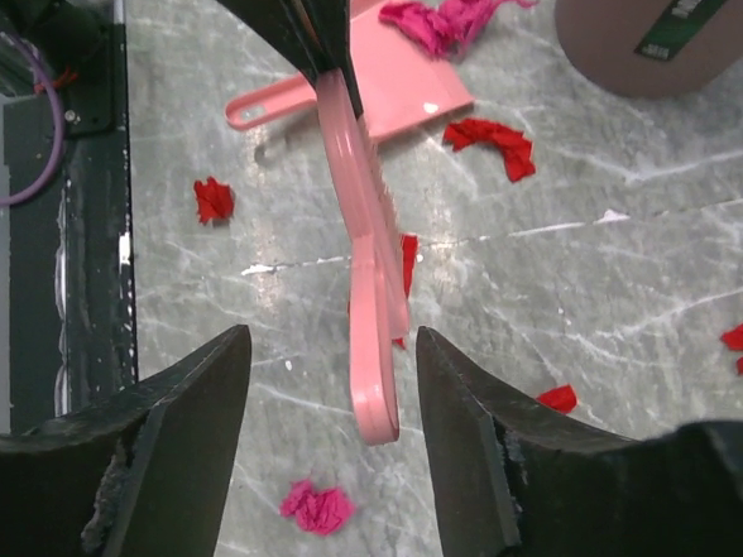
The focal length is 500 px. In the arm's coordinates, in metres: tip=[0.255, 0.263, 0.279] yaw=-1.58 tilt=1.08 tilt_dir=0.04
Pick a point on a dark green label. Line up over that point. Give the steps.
Dark green label: at (685, 28)
Spot straight below the gripper: (376, 365)
Offset right in the picture ~ 0.215 m
Offset up in the picture ~ 0.217 m
Picture right, in the arm's axes = (cos(yaw), sin(yaw)) = (cos(-1.58), sin(-1.58)) = (-0.009, -1.000)
Picture up, in the arm's axes = (-sin(yaw), cos(yaw)) = (1.000, -0.009)
Move = offset right * picture right + offset up * picture up = 0.215 * (-0.009, -1.000) + 0.217 * (1.000, -0.009) = (0.215, -0.217) m
Goal = tip + move = (0.255, 0.263) + (0.215, -0.217) = (0.470, 0.046) m
Length of the move = sqrt(0.215**2 + (-0.217)**2) = 0.305 m
Lined up already (within 0.02 m)? 0.305 >= 0.02, so no
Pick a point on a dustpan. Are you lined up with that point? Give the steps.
Dustpan: at (407, 89)
Spot straight below the gripper: (376, 365)
Offset right in the picture ~ 0.032 m
Offset up in the picture ~ 0.245 m
Picture right, in the arm's axes = (cos(yaw), sin(yaw)) = (cos(-1.58), sin(-1.58)) = (-0.009, -1.000)
Picture up, in the arm's axes = (-sin(yaw), cos(yaw)) = (1.000, -0.009)
Move = offset right * picture right + offset up * picture up = 0.032 * (-0.009, -1.000) + 0.245 * (1.000, -0.009) = (0.245, -0.034) m
Goal = tip + move = (0.255, 0.263) + (0.245, -0.034) = (0.500, 0.229) m
Length of the move = sqrt(0.245**2 + (-0.034)**2) = 0.247 m
Lined up (within 0.02 m)? 0.247 >= 0.02, so no
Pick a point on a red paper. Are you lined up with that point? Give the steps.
Red paper: at (471, 130)
Spot straight below the gripper: (376, 365)
Offset right in the picture ~ 0.085 m
Offset up in the picture ~ 0.197 m
Picture right, in the arm's axes = (cos(yaw), sin(yaw)) = (cos(-1.58), sin(-1.58)) = (-0.009, -1.000)
Picture up, in the arm's axes = (-sin(yaw), cos(yaw)) = (1.000, -0.009)
Move = offset right * picture right + offset up * picture up = 0.085 * (-0.009, -1.000) + 0.197 * (1.000, -0.009) = (0.196, -0.087) m
Goal = tip + move = (0.255, 0.263) + (0.196, -0.087) = (0.451, 0.176) m
Length of the move = sqrt(0.196**2 + (-0.087)**2) = 0.214 m
Lined up (within 0.02 m)? 0.214 >= 0.02, so no
